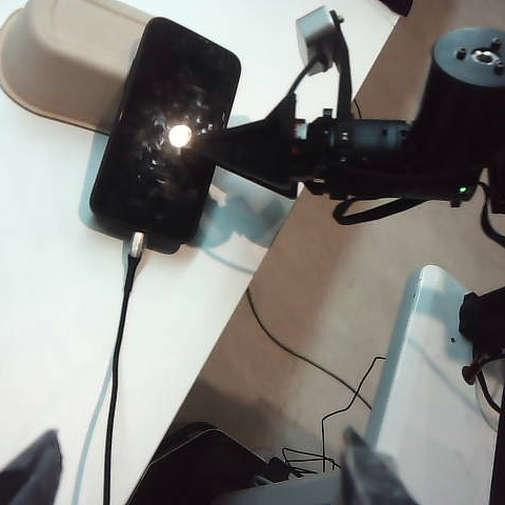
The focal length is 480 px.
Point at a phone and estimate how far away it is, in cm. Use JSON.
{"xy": [152, 183], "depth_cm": 36.0}
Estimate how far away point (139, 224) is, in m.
0.355
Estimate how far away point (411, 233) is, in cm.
186.7
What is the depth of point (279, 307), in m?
1.394
